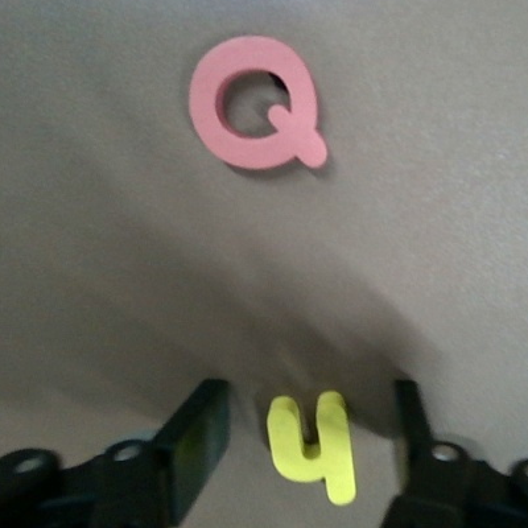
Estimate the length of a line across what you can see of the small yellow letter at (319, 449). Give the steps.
Physical size ~ 2.3 cm
Edge pixels: (272, 455), (352, 446)
Size in the image = sqrt((352 - 272)**2 + (455 - 446)**2) = 81 px
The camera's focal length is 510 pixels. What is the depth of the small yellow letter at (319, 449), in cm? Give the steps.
Depth = focal length * physical size / size in the image = 510 * 2.3 / 81 = 14.5 cm
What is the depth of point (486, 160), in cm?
13.9
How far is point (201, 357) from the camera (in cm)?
14.9
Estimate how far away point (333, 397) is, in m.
0.15
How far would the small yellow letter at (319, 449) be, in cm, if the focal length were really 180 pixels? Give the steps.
Depth = focal length * physical size / size in the image = 180 * 2.3 / 81 = 5.1 cm
